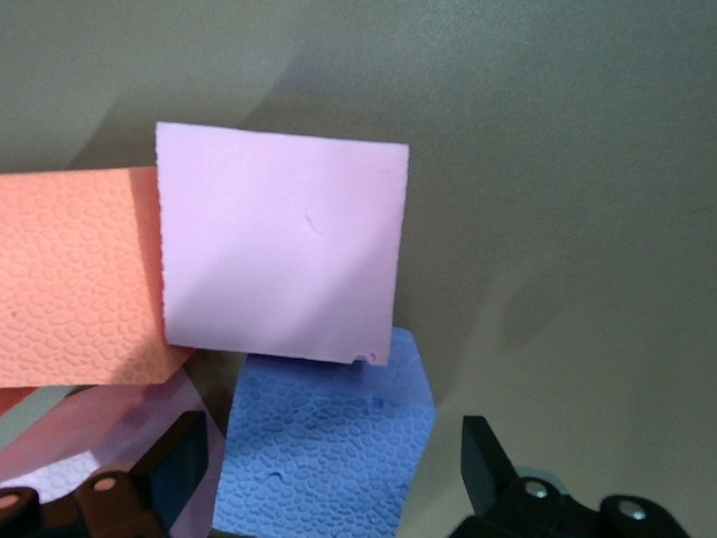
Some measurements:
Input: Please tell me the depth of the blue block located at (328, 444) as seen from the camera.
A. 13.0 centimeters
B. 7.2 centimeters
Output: A. 13.0 centimeters
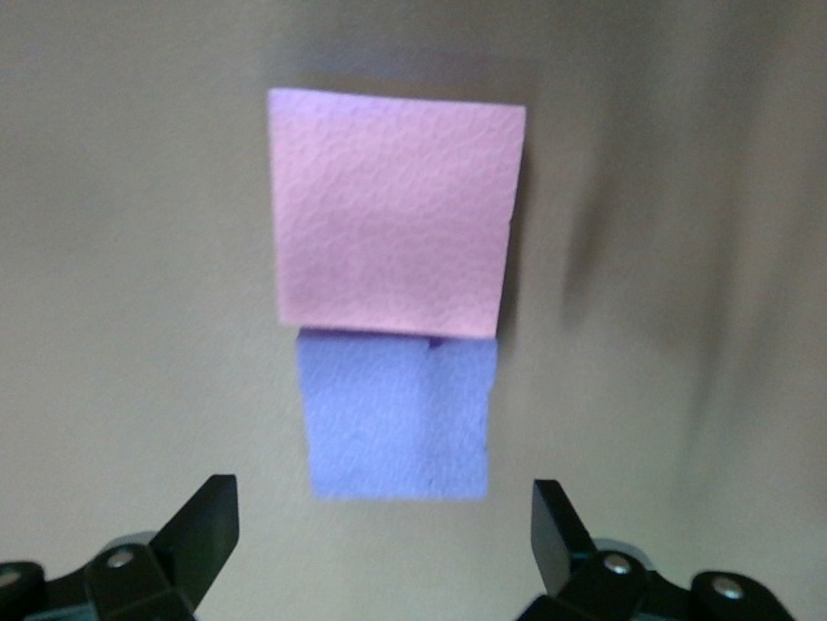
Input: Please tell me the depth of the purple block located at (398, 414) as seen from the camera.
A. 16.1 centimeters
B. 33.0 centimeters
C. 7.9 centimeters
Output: A. 16.1 centimeters
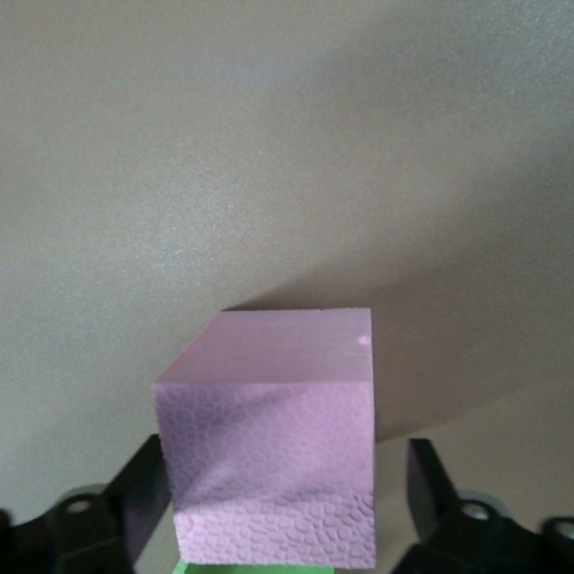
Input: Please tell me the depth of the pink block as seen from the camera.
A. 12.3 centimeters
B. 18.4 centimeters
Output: A. 12.3 centimeters
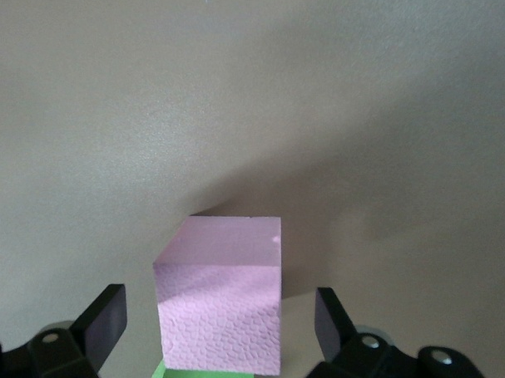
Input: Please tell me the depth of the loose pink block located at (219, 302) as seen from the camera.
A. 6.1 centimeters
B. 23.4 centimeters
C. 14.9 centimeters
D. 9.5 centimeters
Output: C. 14.9 centimeters
